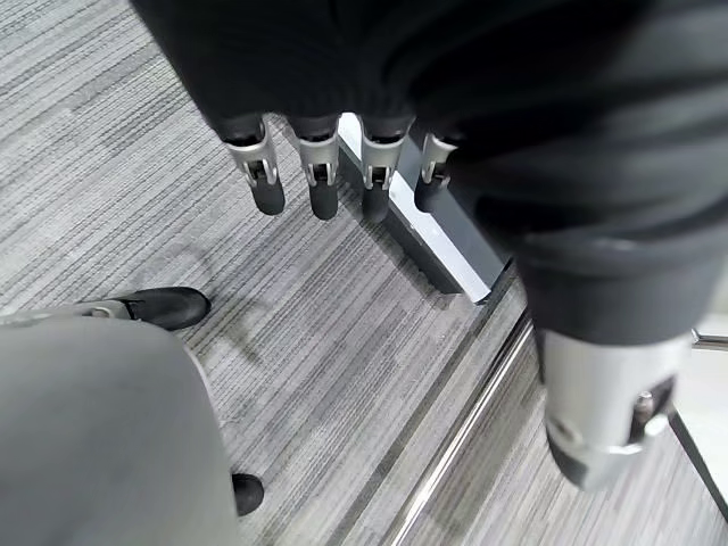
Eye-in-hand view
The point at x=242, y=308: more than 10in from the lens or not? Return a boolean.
true

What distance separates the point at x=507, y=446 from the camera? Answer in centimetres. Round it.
84cm

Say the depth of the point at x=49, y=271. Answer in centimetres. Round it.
47cm

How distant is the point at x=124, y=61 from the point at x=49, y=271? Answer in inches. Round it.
13in

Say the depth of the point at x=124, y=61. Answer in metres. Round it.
0.52m

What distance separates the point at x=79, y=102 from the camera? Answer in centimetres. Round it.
49cm

